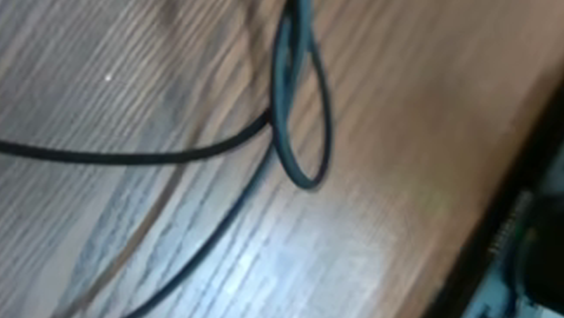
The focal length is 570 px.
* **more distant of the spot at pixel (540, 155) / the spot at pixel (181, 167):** spot at pixel (540, 155)
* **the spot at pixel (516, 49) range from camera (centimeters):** 33
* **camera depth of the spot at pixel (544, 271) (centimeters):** 30
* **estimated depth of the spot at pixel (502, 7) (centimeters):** 31
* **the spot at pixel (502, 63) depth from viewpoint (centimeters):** 32
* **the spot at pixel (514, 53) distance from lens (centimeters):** 33
